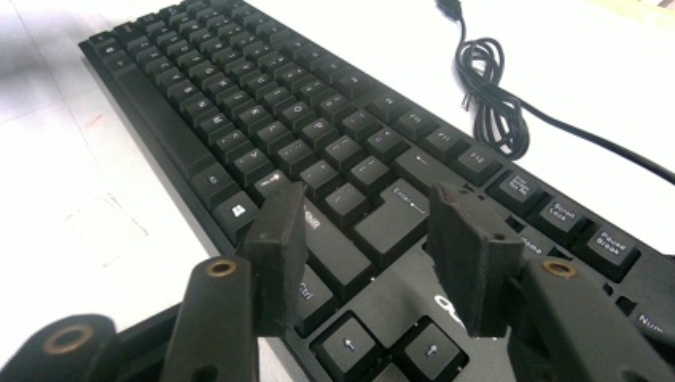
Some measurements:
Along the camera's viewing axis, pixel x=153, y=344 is 6.3 centimeters out.
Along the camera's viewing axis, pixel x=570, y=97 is 22.2 centimeters out.
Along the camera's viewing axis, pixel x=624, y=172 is 18.1 centimeters out.
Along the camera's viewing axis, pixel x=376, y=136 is 17.1 centimeters out.
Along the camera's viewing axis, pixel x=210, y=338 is 5.4 centimeters out.
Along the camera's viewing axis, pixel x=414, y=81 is 23.7 centimeters out.
